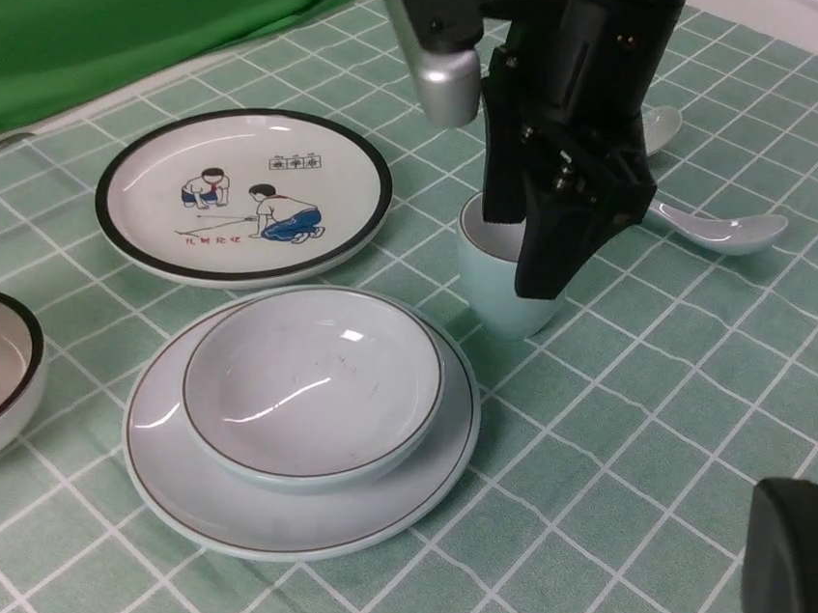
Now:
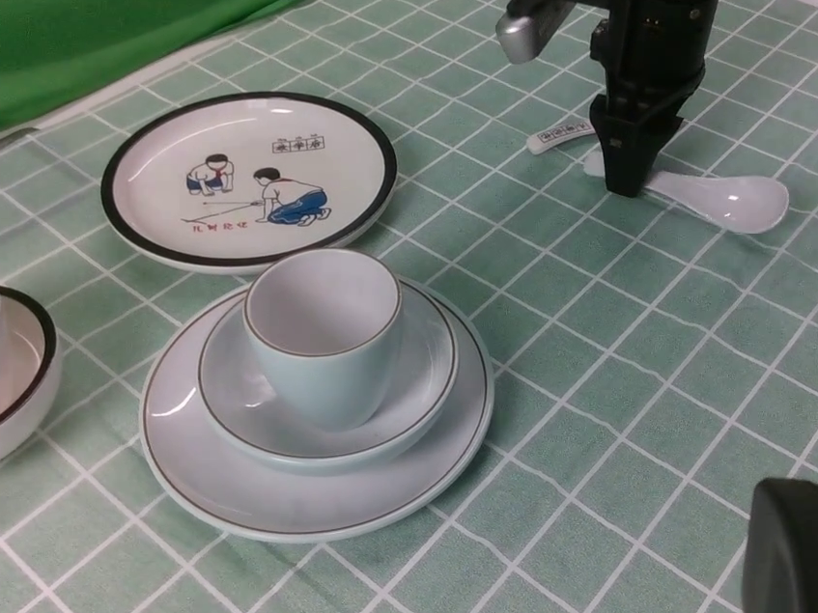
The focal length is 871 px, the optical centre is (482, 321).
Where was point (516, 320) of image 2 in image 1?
[504, 346]
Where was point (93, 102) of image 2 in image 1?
[91, 110]
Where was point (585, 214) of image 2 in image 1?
hidden
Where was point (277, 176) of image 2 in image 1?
[272, 192]
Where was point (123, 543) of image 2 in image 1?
[100, 553]
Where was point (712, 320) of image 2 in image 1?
[698, 356]
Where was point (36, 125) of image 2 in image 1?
[33, 131]
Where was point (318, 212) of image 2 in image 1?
[311, 231]
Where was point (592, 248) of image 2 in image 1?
[582, 279]
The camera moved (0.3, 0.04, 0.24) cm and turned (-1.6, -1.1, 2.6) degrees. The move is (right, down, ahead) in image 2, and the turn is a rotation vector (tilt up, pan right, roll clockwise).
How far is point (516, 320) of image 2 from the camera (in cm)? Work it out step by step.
In image 1: (504, 346)
Lens distortion: small
With the camera's turn undone = (504, 346) rotated by (1.6, 1.1, -2.6) degrees = (521, 320)
Parallax in x = 521 - 516 = 5 px, too small to triangulate
Depth by eye ≈ 52.2 cm
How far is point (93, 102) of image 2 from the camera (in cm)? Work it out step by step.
In image 1: (91, 110)
Lens distortion: small
With the camera's turn undone = (91, 110) rotated by (1.6, 1.1, -2.6) degrees = (99, 104)
Parallax in x = 99 - 93 = 6 px, too small to triangulate
Depth by eye ≈ 67.1 cm
